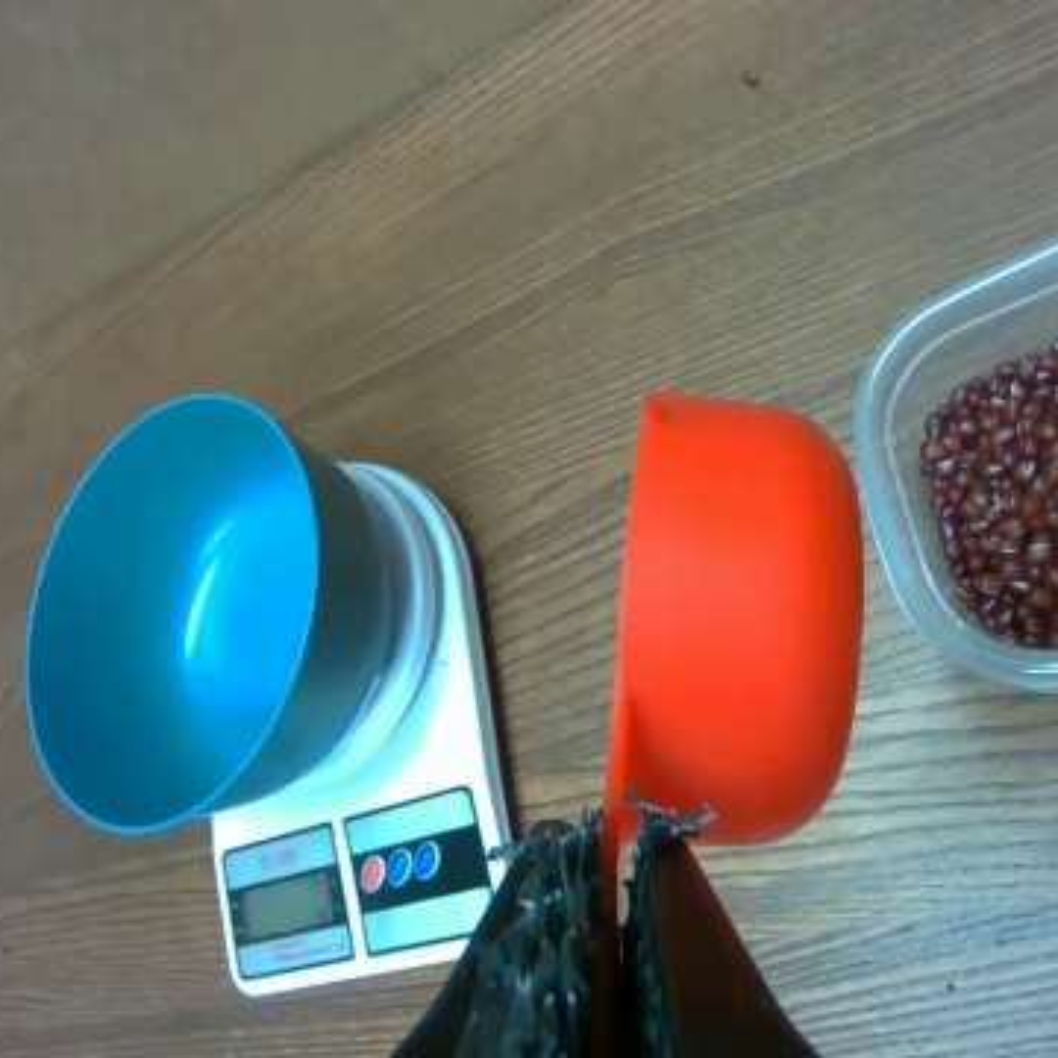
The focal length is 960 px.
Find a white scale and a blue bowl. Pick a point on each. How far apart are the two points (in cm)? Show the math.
White scale: pixel (360, 871), depth ≈ 38.9 cm
Blue bowl: pixel (210, 606), depth ≈ 43.4 cm
Offset across the image ≈ 13.2 cm
Depth offset = 43.4 − 38.9 = 4.5 cm
Total distance = √(offset across the image² + depth offset²) = √(13.2² + 4.5²) = 13.9 cm
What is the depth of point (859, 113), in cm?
38.3
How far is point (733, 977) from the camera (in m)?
0.063
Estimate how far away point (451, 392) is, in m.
0.453
